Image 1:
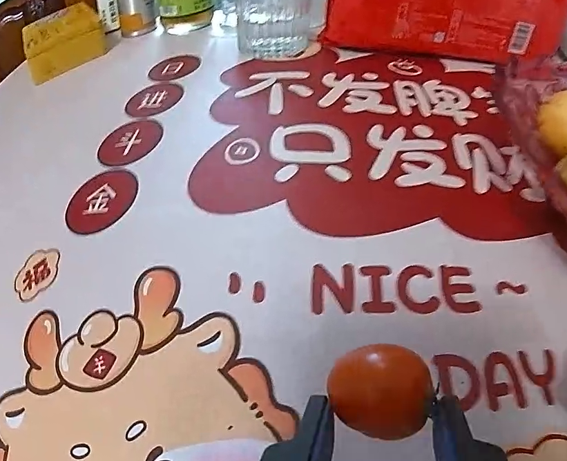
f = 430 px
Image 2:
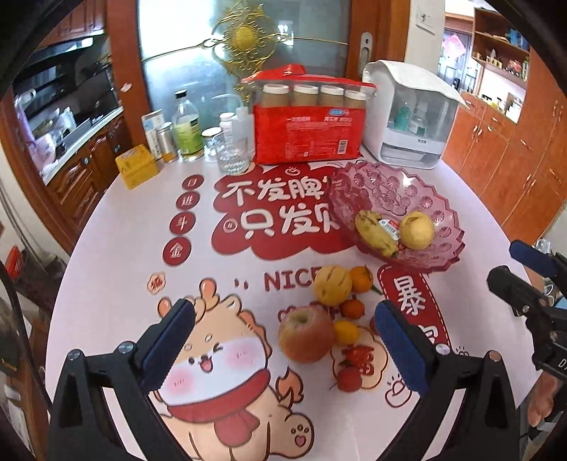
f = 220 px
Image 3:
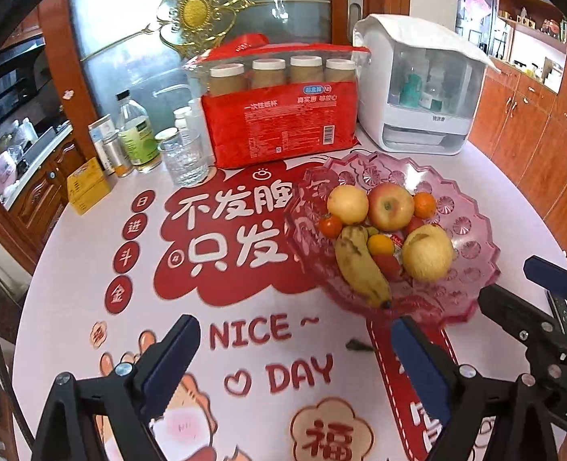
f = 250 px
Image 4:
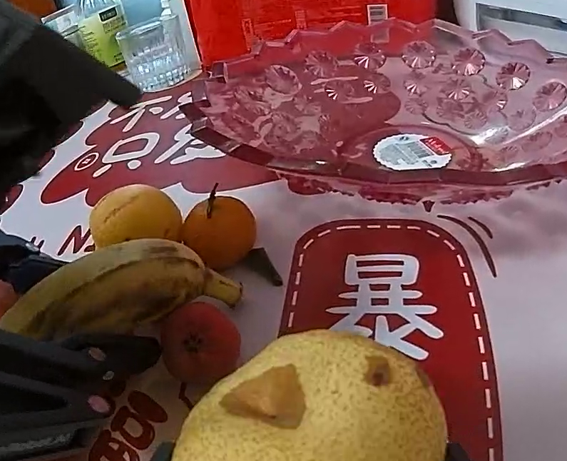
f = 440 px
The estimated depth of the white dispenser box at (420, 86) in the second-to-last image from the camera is 36.9 cm.
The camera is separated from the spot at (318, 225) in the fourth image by 25.3 cm.
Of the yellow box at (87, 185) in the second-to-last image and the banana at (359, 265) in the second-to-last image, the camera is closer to the banana.
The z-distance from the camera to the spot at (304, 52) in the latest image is 35.0 cm.
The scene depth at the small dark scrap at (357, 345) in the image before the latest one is 23.7 cm.
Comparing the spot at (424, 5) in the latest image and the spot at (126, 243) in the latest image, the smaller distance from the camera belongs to the spot at (126, 243) in the latest image.
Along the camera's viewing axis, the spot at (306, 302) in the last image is 21.0 cm out.
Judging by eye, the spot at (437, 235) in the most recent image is 23.1 cm from the camera.
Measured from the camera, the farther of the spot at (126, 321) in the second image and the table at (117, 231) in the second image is the table at (117, 231) in the second image.
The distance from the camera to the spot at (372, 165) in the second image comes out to 41.8 cm.
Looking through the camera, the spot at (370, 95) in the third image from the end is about 44.7 cm away.
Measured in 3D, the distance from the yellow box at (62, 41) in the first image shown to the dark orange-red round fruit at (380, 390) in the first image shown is 53.1 cm.
